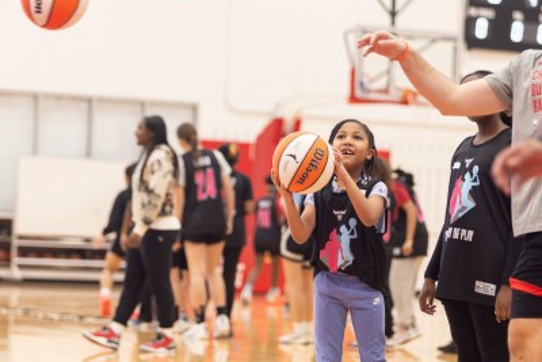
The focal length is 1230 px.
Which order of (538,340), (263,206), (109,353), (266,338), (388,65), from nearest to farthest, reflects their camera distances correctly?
(538,340)
(109,353)
(266,338)
(263,206)
(388,65)

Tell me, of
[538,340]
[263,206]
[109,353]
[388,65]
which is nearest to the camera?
[538,340]

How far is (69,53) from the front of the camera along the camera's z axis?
22.3m

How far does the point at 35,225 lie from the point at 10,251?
0.71 meters

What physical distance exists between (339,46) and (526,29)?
140 inches

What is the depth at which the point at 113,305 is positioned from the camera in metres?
16.9

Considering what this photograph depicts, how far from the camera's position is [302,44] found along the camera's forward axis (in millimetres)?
23633

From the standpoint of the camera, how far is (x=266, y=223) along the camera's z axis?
17.2 m

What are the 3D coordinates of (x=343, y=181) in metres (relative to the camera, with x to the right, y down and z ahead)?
(0.33, 0.00, 5.59)

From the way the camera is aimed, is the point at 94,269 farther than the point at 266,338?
Yes

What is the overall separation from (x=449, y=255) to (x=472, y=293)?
0.23m

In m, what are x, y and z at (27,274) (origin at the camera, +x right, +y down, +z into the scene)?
(-4.34, 1.67, 21.92)

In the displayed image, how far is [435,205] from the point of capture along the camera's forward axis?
2362 cm

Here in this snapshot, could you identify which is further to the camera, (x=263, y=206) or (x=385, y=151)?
(x=385, y=151)

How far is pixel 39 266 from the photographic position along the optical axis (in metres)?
22.0

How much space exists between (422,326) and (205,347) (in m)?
4.93

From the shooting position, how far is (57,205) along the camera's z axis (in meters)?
22.0

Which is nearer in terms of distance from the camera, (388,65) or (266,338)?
(266,338)

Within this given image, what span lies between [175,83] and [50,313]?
881cm

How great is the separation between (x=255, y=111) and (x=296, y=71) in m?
1.13

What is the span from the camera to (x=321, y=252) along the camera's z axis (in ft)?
19.2

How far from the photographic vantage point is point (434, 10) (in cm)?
2427

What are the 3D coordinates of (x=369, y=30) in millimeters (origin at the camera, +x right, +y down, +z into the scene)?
(1723, -2637, 21616)
